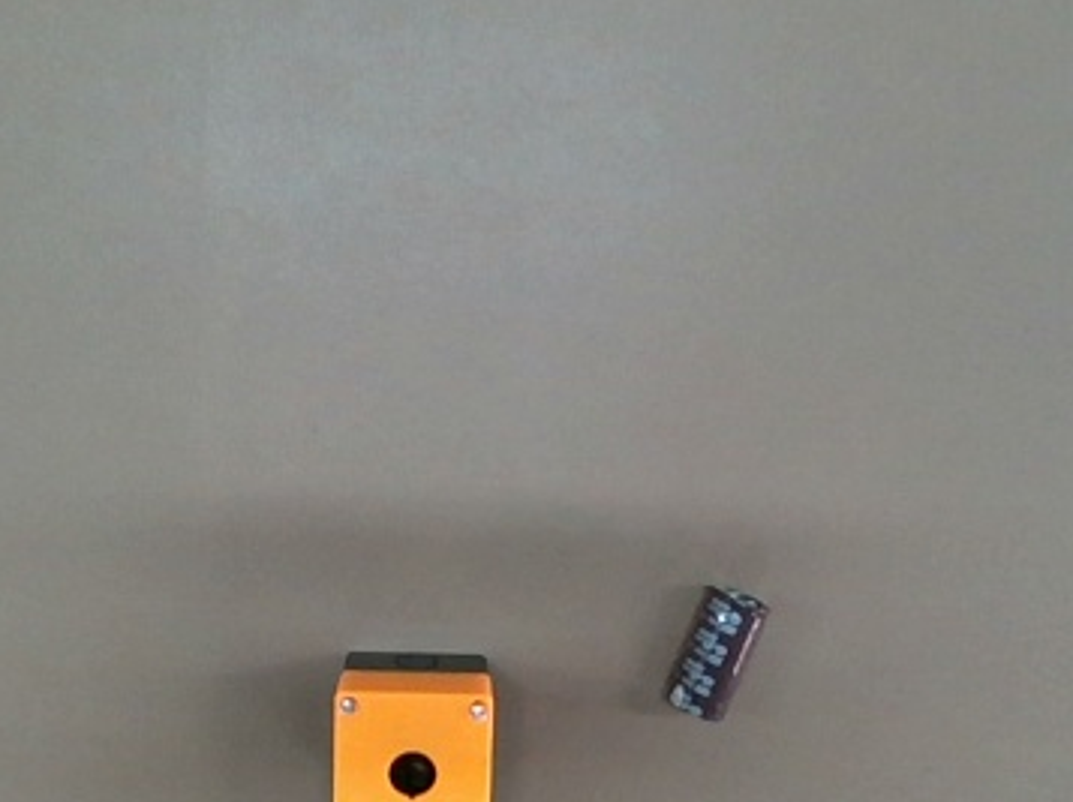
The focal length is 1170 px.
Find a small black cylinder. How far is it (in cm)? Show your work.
Pixel: (713, 653)
Edge pixels: (688, 714), (740, 593)
Size in the image = sqrt((740 - 688)**2 + (714 - 593)**2) = 132 px
Actual size ~ 6.5 cm
Distance = focal length * actual size / size in the image = 1170 * 6.5 / 132 = 57.6 cm
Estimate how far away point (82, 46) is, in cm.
52.2
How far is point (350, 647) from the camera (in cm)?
58.1
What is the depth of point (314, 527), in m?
0.568
